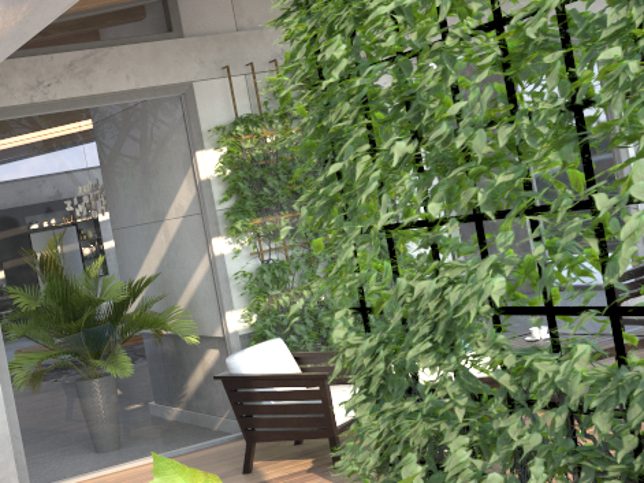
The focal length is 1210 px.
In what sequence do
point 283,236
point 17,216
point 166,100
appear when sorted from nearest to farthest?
point 283,236 < point 17,216 < point 166,100

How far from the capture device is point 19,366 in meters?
8.20

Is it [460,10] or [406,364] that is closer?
[460,10]

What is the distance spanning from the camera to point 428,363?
3.03 m

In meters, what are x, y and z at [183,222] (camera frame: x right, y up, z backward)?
(-1.01, 0.14, -8.84)

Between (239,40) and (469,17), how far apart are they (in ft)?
21.3

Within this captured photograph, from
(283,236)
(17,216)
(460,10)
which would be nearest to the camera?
(460,10)

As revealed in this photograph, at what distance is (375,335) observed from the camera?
333 cm

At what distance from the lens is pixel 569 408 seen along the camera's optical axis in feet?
9.02

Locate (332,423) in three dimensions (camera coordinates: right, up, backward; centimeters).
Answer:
(6, -110, -739)

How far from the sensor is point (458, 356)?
9.50 feet

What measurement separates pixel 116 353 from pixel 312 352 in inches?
56.0

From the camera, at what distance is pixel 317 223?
138 inches

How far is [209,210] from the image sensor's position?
350 inches

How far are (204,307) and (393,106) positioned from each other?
5919 millimetres

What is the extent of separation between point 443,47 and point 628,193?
0.73 metres

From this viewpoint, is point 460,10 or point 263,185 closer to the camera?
point 460,10

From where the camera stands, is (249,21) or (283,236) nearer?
(283,236)

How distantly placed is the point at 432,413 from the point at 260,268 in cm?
567

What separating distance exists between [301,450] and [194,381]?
1102 mm

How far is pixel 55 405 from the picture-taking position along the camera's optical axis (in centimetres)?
830

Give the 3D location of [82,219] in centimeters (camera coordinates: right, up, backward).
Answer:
(-169, 16, -846)

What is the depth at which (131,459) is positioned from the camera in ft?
28.1
